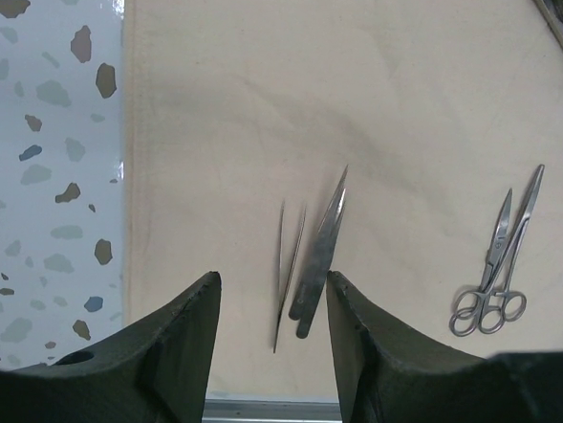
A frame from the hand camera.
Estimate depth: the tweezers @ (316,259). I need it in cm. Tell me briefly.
The estimated depth of the tweezers @ (316,259) from the camera is 28.7cm.
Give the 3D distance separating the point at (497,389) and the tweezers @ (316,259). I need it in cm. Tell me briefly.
Straight-line distance, the point at (497,389) to the tweezers @ (316,259): 25.3cm.
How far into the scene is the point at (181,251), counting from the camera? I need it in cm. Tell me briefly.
The z-distance from the camera to the point at (181,251) is 27.7cm.
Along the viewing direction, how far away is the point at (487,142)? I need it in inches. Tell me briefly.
The point at (487,142) sits 10.6in from the camera.
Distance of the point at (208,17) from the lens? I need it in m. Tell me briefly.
The distance between the lens and the point at (208,17) is 0.228m.
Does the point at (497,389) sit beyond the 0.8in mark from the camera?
yes
